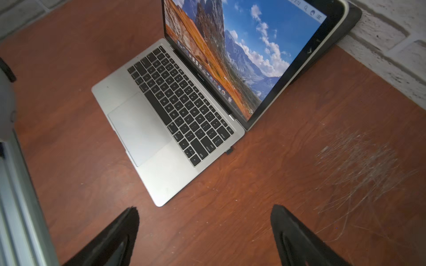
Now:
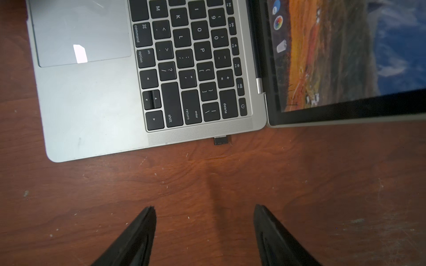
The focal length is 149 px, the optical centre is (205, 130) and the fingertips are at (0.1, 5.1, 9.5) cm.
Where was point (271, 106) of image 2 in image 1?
[242, 122]
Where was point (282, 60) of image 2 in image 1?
[233, 103]
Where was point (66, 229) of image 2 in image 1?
[178, 244]
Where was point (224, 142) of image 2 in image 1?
[231, 151]
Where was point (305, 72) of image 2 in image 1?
[242, 104]
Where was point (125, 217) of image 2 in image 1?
[204, 219]
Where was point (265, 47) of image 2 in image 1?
[224, 101]
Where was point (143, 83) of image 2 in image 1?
[182, 147]
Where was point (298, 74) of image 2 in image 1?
[241, 105]
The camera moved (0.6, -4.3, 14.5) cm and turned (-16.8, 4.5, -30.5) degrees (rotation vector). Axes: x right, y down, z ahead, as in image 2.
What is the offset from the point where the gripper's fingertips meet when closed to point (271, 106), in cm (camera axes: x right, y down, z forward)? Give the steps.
Match in image 1: (242, 122)
Lens distortion: small
Without the rotation = (242, 122) rotated by (16.8, -4.5, 30.5) degrees = (242, 97)
Parallax in x = 242 - 271 = -29 px
Pixels from centre = 242 - 205 = 37 px
Depth = (focal length * move right - pixels from centre * move ahead) / parallax = (149 * 0.6 - 37 * 14.5) / (-29) = (89.4 - 536.5) / (-29) = -447.1 / (-29) = 15.4 cm
Right of the camera ~ 6.8 cm
Down from the camera ~ -2.3 cm
Offset = (right, down, depth) - fingertips = (6.8, -2.3, 15.4) - (0.1, 5.1, 9.5) = (6.7, -7.4, 5.9) cm
Between the fingers? no
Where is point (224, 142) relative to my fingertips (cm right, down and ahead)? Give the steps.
Match in image 1: (231, 151)
Lens distortion: small
Without the rotation = (231, 151) rotated by (16.8, -4.5, 30.5) degrees = (217, 116)
Parallax in y = 116 - 142 = -26 px
Pixels from centre = 116 - 130 = -14 px
Depth = (focal length * move down - pixels from centre * move ahead) / parallax = (149 * (-4.3) - (-14) * 14.5) / (-26) = (-640.7 - (-203)) / (-26) = -437.7 / (-26) = 16.8 cm
Right of the camera ~ 2.1 cm
Down from the camera ~ 1.2 cm
Offset = (right, down, depth) - fingertips = (2.1, 1.2, 16.8) - (0.1, 5.1, 9.5) = (2.0, -3.9, 7.3) cm
Between the fingers? no
